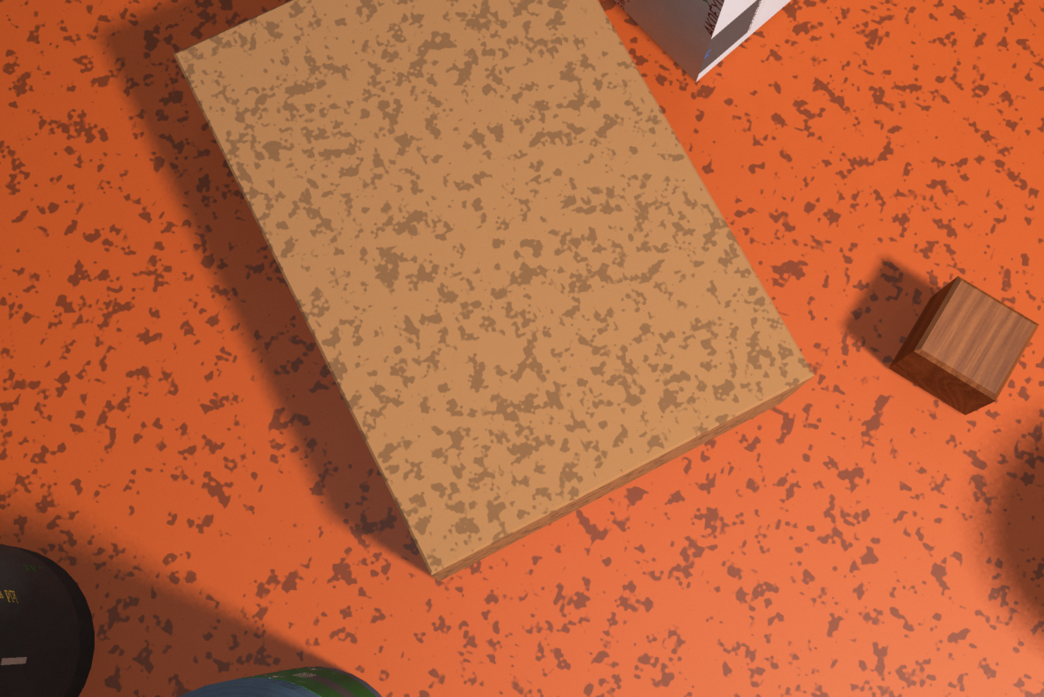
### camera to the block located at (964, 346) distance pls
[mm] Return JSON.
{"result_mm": 407}

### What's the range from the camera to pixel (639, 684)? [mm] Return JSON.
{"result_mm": 411}

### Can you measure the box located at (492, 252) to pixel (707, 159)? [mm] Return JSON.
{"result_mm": 104}

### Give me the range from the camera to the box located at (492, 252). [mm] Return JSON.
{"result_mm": 391}

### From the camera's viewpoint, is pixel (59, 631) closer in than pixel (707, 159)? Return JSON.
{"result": true}

